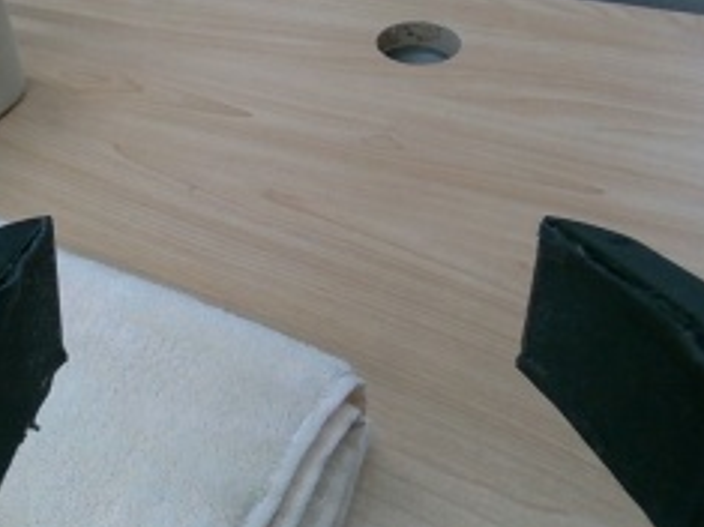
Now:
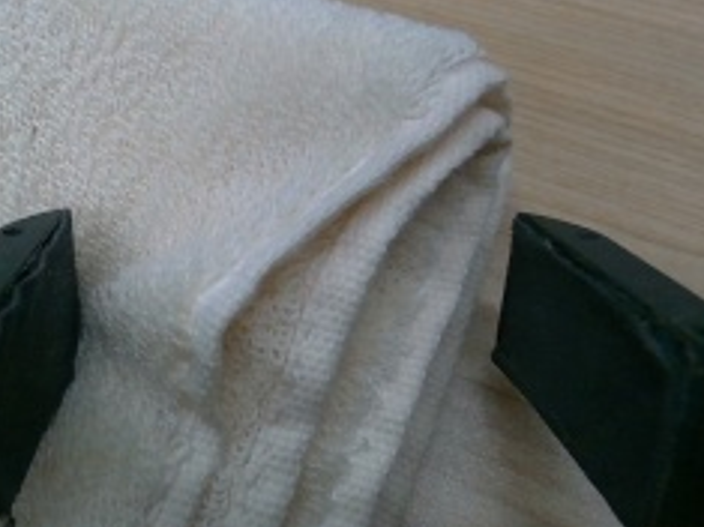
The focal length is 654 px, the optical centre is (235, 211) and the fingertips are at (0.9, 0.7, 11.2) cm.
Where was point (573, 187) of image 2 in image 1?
[409, 438]
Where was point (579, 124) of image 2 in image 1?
[414, 399]
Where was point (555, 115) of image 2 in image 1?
[401, 392]
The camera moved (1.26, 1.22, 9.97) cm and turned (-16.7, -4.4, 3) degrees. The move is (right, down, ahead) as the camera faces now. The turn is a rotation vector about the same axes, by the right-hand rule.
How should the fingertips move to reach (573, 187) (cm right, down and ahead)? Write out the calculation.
Match in image 1: (409, 438)
Lens distortion: small
Corrected for the turn = (409, 438) rotated by (16.7, 4.4, -3) degrees = (460, 231)
Shift in x = 460 − 573 = -113 px
Pixels from centre = 460 − 235 = 225 px
Depth = (focal length × move right − pixels from centre × move ahead) / shift = (654 × 1.26 − 225 × 9.97) / (-113) = (824.04 − 2243.25) / (-113) = -1419.21 / (-113) = 12.6 cm
Right of the camera = (x − centre x) × depth / focal length = (573 − 235) × 12.6 / 654 = 6.5 cm
Down from the camera = (y − centre y) × depth / focal length = (187 − 211) × 12.6 / 654 = -0.5 cm
Offset = (right, down, depth) − fingertips = (6.5, -0.5, 12.6) − (0.9, 0.7, 11.2) = (5.6, -1.2, 1.4) cm
Between the fingers? no
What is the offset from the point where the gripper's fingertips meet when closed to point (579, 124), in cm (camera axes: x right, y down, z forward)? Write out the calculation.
Match in image 1: (414, 399)
Lens distortion: small
Corrected for the turn = (414, 399) rotated by (16.7, 4.4, -3) degrees = (466, 195)
Shift in x = 466 − 579 = -113 px
Pixels from centre = 466 − 235 = 231 px
Depth = (focal length × move right − pixels from centre × move ahead) / shift = (654 × 1.26 − 231 × 9.97) / (-113) = (824.04 − 2303.07) / (-113) = -1479.03 / (-113) = 13.1 cm
Right of the camera = (x − centre x) × depth / focal length = (579 − 235) × 13.1 / 654 = 6.9 cm
Down from the camera = (y − centre y) × depth / focal length = (124 − 211) × 13.1 / 654 = -1.7 cm
Offset = (right, down, depth) − fingertips = (6.9, -1.7, 13.1) − (0.9, 0.7, 11.2) = (6.0, -2.4, 1.9) cm
Between the fingers? no
